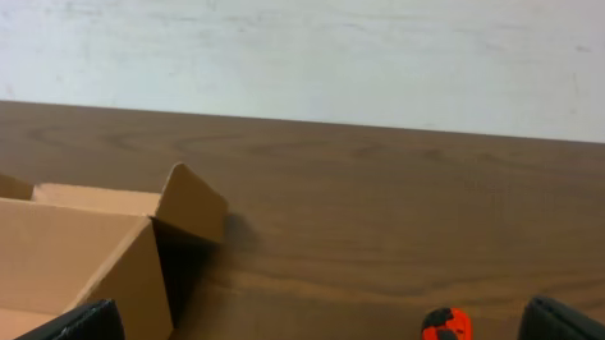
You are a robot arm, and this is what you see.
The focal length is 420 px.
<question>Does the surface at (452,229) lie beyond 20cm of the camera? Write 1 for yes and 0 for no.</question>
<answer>1</answer>
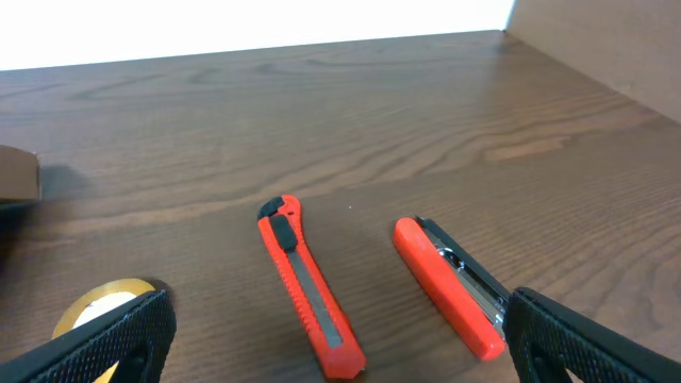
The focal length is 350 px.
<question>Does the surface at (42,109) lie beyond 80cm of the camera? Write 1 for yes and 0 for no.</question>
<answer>0</answer>
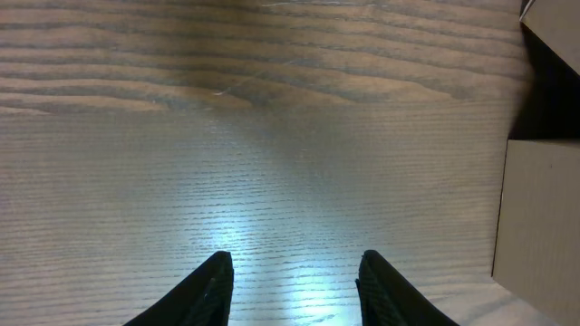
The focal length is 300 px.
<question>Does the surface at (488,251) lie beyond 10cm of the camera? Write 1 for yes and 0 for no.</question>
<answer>1</answer>
